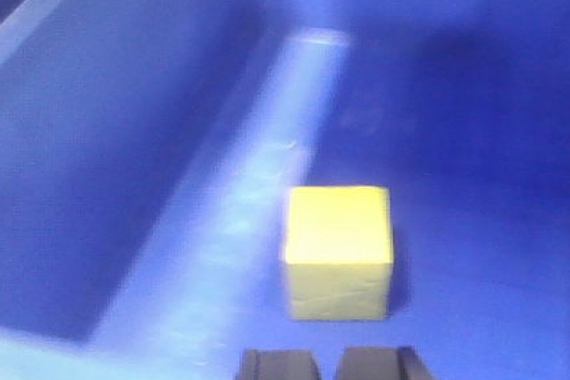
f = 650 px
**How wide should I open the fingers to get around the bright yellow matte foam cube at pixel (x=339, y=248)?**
The physical width of the bright yellow matte foam cube at pixel (x=339, y=248) comes out to 5.9 centimeters.

